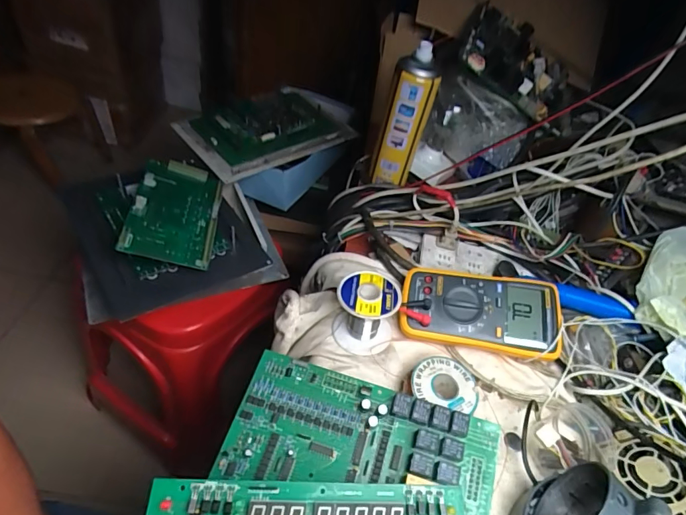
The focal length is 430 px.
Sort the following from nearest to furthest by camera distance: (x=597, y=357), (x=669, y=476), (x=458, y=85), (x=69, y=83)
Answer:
(x=669, y=476)
(x=597, y=357)
(x=458, y=85)
(x=69, y=83)

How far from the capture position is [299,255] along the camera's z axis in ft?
3.248

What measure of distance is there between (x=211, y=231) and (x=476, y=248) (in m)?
0.399

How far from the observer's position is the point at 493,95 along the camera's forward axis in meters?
0.653

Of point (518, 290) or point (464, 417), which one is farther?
point (518, 290)

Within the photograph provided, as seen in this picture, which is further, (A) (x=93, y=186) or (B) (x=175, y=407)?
(B) (x=175, y=407)

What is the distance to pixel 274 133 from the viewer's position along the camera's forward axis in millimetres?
835

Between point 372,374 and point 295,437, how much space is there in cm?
10.2

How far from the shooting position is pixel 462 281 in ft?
1.589

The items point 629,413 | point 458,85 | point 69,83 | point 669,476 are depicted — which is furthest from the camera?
point 69,83

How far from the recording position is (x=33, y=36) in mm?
1324

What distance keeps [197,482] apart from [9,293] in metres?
1.233

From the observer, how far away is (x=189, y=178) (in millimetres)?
733

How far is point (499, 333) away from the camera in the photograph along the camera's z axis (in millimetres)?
457

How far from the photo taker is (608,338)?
0.501 meters

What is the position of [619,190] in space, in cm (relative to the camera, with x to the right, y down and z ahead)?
(35.6, -8.7, 53.0)

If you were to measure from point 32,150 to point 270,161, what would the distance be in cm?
104.8

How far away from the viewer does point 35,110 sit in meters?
1.228

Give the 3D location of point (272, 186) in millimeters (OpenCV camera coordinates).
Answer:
(-130, -132, 823)

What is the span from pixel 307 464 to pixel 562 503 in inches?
8.68

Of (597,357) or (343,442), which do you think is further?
(597,357)

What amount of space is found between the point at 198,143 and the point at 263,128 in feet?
0.404

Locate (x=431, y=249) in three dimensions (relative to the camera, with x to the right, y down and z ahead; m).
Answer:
(0.121, -0.011, 0.581)
